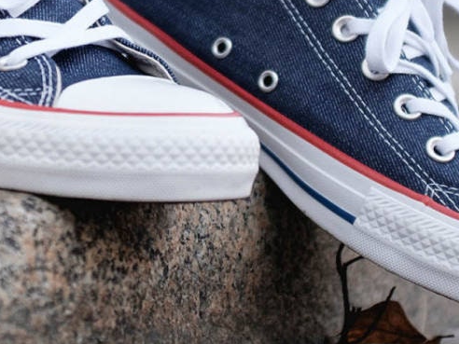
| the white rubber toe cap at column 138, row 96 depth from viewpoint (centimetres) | 66.4 |
